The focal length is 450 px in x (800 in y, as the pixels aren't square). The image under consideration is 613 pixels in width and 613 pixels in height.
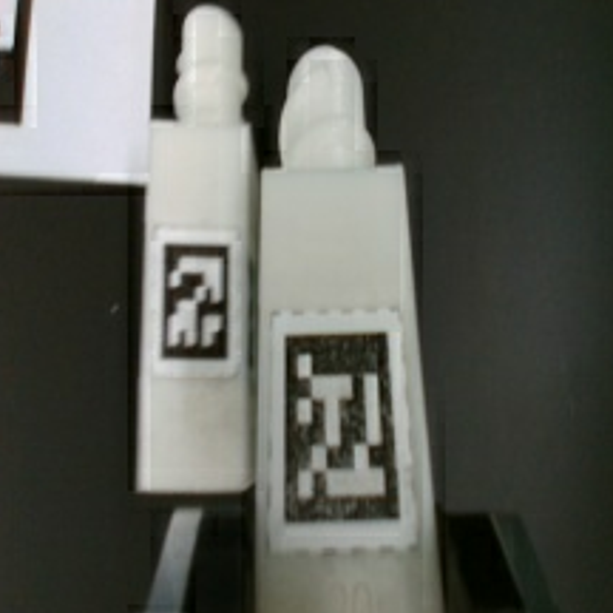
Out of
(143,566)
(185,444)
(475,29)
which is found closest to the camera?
(185,444)

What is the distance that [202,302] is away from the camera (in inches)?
5.22

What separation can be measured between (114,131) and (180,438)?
0.08 meters

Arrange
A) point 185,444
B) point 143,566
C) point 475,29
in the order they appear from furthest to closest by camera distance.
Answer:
point 475,29, point 143,566, point 185,444

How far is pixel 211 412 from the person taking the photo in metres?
0.13

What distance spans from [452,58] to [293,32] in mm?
62

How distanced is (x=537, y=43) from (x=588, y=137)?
28 mm

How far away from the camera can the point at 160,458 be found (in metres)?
0.13

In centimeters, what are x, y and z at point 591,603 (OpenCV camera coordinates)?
(9.8, 5.8, 15.3)

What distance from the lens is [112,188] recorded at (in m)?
0.17

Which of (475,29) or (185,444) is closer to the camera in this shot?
(185,444)

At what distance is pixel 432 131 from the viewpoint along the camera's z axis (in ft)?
0.56

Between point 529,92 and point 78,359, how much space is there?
0.579 feet

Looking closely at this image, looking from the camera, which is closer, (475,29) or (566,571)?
(566,571)

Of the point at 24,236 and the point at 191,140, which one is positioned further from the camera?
the point at 24,236

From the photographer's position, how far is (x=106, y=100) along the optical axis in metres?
0.17

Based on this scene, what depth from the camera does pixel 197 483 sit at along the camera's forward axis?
0.419ft

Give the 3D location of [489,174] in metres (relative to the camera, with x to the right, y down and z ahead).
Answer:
(0.069, -0.028, 0.169)

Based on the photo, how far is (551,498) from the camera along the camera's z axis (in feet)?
0.51

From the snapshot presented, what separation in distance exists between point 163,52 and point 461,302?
125 mm

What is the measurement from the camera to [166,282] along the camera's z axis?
0.437 feet

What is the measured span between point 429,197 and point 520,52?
0.05 meters

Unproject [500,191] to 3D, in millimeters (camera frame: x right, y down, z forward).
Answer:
(73, -24, 168)
